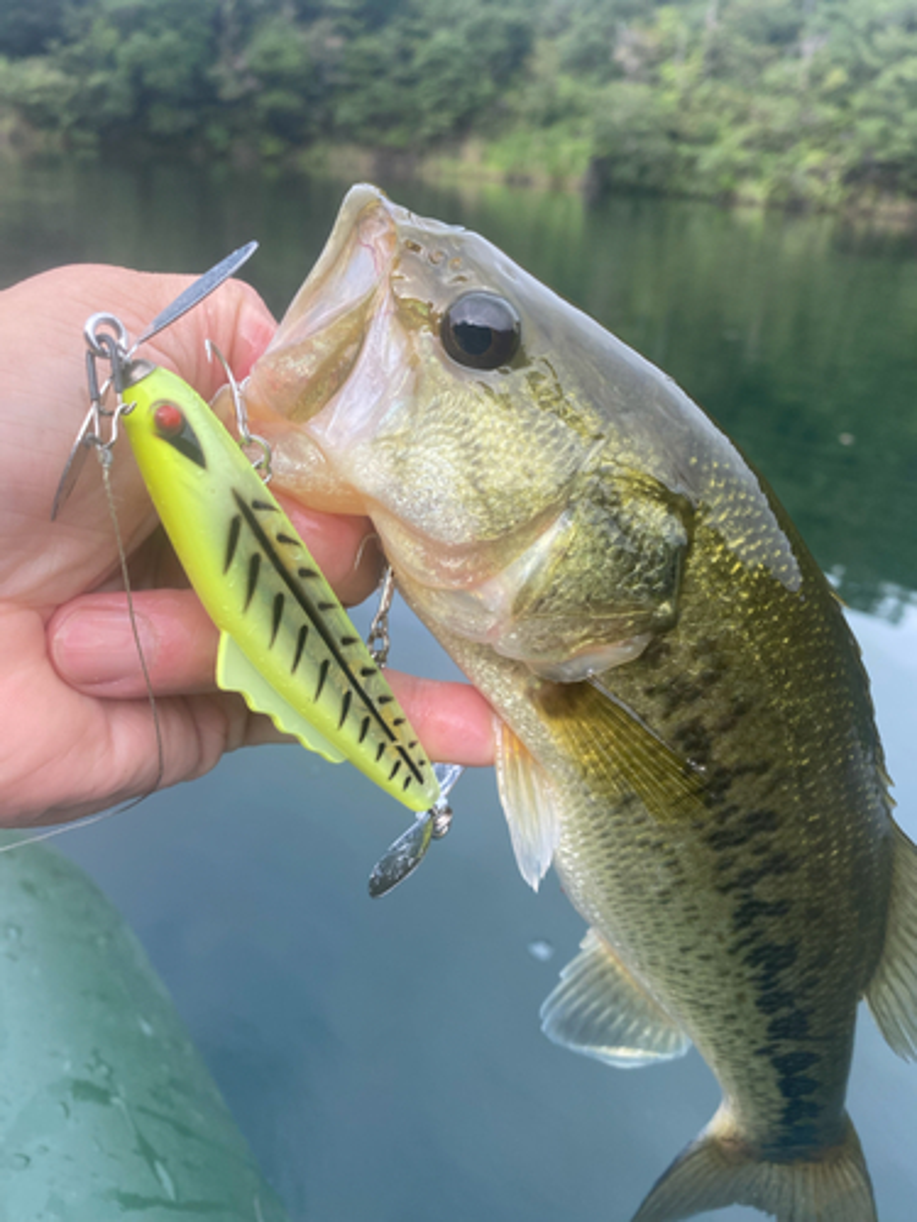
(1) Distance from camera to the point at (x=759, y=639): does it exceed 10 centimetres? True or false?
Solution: True.
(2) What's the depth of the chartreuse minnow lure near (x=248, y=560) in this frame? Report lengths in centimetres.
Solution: 14.5 centimetres.
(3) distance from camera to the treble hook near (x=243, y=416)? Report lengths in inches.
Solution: 6.1 inches.
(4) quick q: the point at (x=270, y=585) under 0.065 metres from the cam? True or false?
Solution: False.
